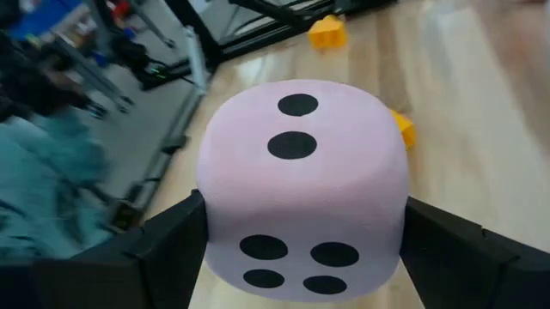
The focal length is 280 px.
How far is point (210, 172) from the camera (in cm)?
9.5
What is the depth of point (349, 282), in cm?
10.7
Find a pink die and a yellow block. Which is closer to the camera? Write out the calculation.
Pink die: pixel (302, 172), depth ≈ 8.6 cm
Yellow block: pixel (327, 35), depth ≈ 48.8 cm
Compare the depths: 8.6 < 48.8
Answer: pink die
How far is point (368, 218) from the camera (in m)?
0.085
